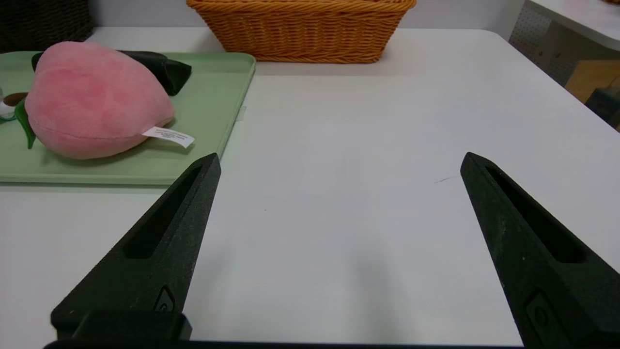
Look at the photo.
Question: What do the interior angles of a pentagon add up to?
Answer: 540 degrees

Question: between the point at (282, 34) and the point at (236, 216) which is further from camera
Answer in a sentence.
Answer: The point at (282, 34) is further.

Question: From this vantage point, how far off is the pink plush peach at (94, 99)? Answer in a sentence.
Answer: That's 9.6 inches.

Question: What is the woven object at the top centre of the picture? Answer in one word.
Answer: Basket

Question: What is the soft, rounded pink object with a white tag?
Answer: It is a plush toy.

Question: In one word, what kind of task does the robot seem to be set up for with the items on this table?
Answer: Sorting

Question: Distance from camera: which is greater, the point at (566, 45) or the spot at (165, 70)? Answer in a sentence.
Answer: The more distant is the point at (566, 45).

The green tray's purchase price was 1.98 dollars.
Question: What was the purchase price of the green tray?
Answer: The green tray's purchase price was 1.98 dollars.

